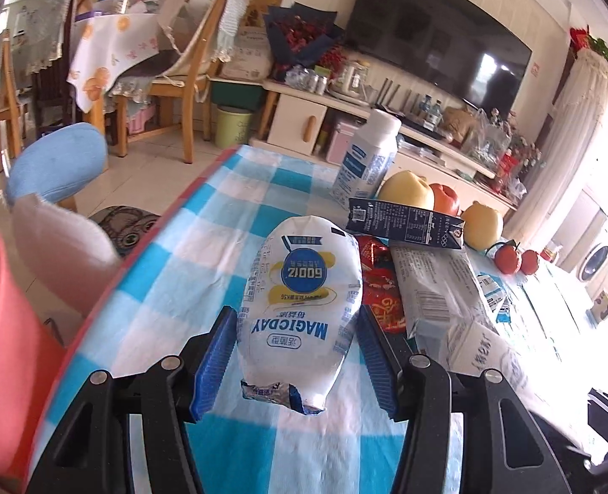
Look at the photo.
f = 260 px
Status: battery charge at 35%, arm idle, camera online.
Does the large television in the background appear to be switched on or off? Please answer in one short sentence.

The television appears to be switched off.

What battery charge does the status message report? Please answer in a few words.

35%

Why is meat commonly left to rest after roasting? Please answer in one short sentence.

Resting allows the meat to retain more of its juices when it is carved.

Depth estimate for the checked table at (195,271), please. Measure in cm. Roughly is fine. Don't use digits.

Twenty centimetres.

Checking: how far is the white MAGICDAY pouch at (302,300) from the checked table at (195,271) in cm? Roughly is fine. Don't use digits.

Twelve centimetres.

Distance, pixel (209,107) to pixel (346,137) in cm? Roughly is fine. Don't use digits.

Eighty centimetres.

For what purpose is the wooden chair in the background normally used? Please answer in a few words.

Sitting at a table

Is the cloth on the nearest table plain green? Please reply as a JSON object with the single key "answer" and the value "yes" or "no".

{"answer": "no"}

